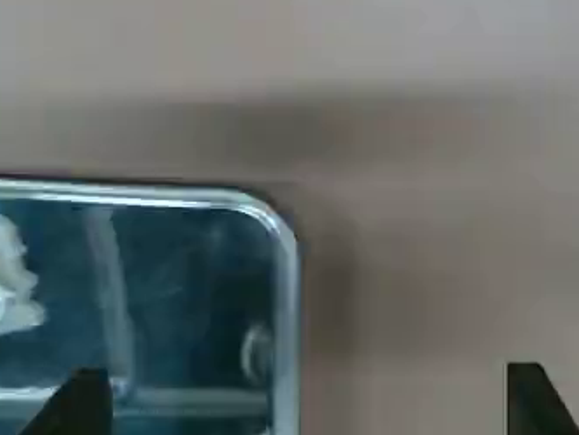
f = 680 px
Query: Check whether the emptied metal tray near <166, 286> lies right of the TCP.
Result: No
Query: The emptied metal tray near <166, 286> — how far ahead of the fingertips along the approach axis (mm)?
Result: The axial distance from the jaws to the emptied metal tray near <166, 286> is 122 mm.
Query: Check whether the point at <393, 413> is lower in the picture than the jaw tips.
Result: Yes.
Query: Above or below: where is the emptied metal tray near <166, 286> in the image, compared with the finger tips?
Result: The emptied metal tray near <166, 286> appears above the finger tips in the image.
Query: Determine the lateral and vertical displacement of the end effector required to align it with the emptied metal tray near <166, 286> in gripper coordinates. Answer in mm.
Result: To line the gripper up with the emptied metal tray near <166, 286> in its own frame, it should move 69 mm to the left and 23 mm down.
